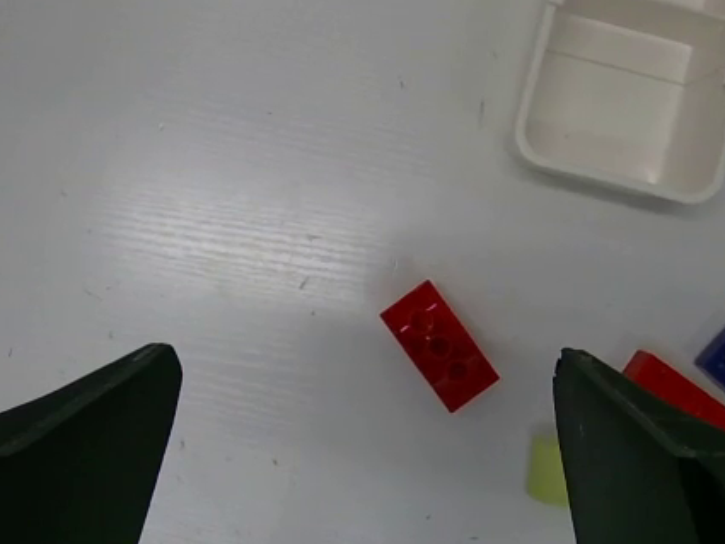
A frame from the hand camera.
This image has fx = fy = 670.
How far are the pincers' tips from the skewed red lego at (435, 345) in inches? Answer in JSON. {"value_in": 7.9}
